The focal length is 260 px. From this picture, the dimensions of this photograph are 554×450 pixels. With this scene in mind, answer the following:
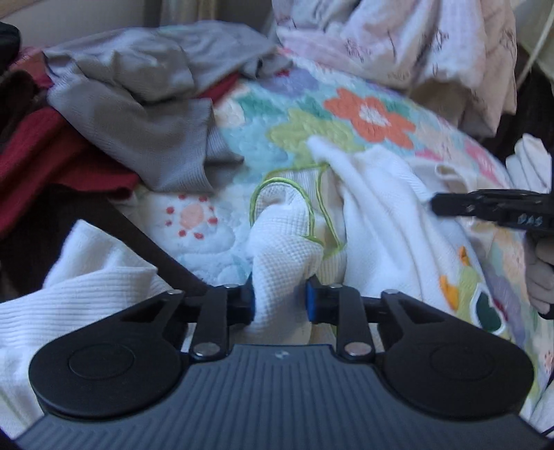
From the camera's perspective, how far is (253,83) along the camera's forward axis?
1.214 feet

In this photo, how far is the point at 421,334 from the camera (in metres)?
0.06

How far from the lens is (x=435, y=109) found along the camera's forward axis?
0.74 m

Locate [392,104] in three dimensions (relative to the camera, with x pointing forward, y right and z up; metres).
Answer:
(0.488, 0.241, 0.239)

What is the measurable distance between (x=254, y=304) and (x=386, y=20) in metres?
0.70

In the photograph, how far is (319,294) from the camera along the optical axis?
104 mm

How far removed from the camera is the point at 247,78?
14.70 inches

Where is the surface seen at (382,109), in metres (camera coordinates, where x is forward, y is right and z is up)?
(0.453, 0.199, 0.207)

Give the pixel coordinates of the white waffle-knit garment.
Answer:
[374,215]

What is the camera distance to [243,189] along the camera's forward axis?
9.49 inches

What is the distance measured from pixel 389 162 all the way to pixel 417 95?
0.72 meters

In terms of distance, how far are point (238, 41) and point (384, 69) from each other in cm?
34.6

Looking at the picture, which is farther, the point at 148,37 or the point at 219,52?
the point at 219,52

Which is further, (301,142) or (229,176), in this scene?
(301,142)

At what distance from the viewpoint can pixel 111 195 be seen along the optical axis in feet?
0.56

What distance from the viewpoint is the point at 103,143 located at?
178mm

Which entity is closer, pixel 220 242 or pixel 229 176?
pixel 220 242

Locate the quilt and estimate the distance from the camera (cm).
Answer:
(301,103), 37.4 cm

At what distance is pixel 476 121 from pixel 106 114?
3.179ft
